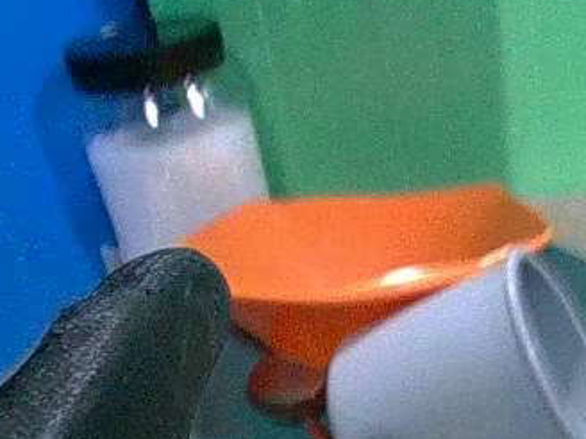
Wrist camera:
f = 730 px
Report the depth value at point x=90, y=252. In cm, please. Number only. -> 49
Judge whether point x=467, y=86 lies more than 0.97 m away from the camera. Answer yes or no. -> No.
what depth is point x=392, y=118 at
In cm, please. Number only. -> 50
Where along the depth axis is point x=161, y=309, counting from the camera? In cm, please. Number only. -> 8
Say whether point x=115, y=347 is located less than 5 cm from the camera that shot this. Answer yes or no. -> No.
